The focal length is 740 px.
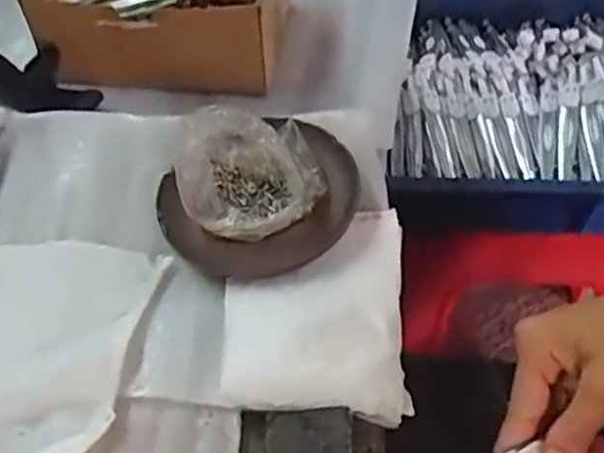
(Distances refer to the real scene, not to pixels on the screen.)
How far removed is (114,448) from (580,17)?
2.053ft

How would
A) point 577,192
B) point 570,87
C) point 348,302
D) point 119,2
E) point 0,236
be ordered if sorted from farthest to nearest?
point 570,87 → point 577,192 → point 119,2 → point 0,236 → point 348,302

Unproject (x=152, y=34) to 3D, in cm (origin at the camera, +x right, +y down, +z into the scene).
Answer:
(-9.3, -11.9, 47.6)

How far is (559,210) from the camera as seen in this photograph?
608 mm

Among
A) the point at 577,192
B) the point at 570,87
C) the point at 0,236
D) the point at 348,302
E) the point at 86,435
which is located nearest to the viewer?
the point at 86,435

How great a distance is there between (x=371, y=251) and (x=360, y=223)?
0.02 meters

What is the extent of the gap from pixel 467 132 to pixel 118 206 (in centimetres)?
34.0

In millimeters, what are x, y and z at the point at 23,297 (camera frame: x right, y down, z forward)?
(-151, 39, 405)

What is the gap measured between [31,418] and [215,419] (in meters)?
0.09

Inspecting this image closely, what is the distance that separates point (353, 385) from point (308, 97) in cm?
23.2

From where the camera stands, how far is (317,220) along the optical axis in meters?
0.43

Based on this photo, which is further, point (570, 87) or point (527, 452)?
point (570, 87)

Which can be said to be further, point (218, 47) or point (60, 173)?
point (218, 47)

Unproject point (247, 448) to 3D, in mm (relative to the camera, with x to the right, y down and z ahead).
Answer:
(-27, 109, 355)

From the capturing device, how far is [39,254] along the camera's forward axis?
16.58 inches

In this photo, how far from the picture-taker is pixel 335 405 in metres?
0.35

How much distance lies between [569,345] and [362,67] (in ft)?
0.82

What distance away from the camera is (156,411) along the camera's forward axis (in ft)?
1.20

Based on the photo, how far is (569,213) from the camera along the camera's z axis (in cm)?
60.9

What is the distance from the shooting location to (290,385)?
35.6 centimetres

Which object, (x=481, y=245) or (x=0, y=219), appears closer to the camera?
(x=0, y=219)

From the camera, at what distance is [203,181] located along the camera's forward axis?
43.3 cm

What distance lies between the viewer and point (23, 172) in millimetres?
454
